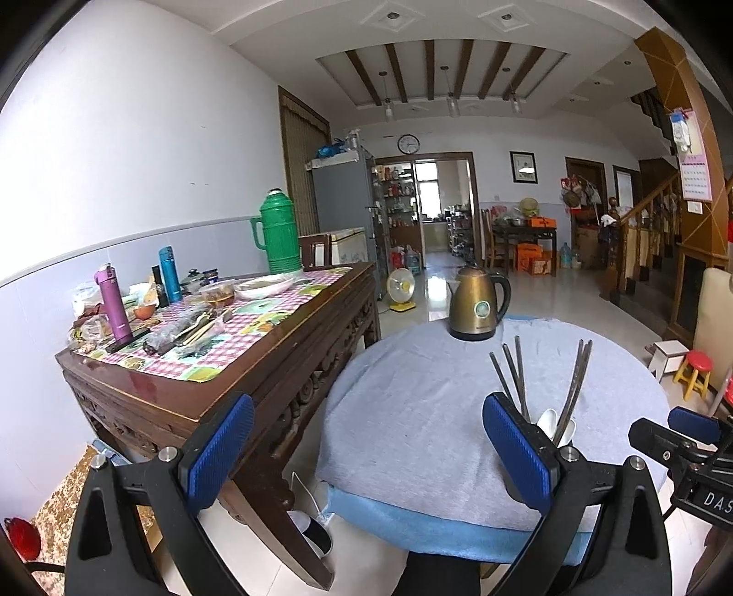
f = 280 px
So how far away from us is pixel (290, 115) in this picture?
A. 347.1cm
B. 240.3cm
B. 240.3cm
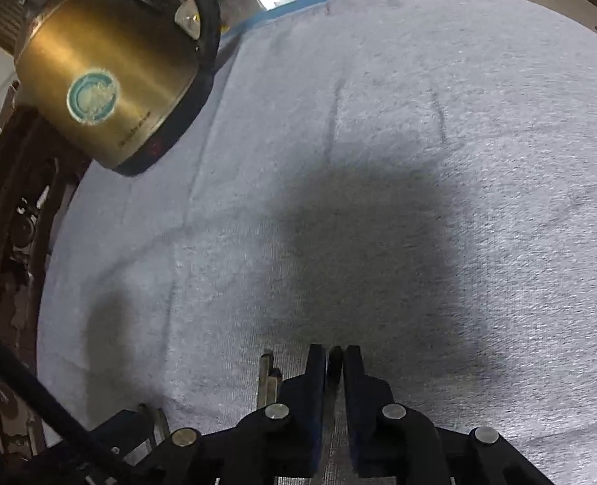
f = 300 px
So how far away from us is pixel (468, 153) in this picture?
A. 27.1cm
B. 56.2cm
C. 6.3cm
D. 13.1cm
D. 13.1cm
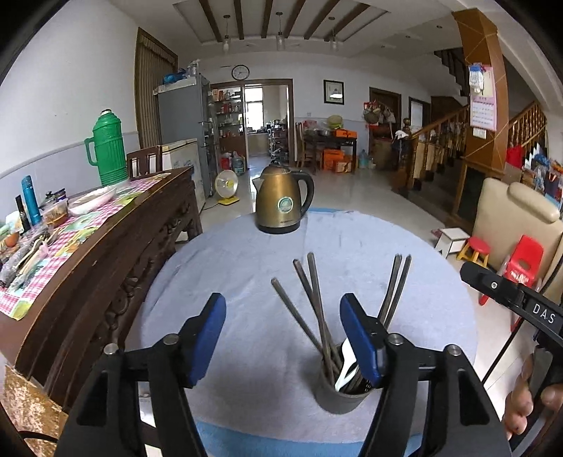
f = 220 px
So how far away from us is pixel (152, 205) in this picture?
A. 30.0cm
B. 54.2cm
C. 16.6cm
B. 54.2cm
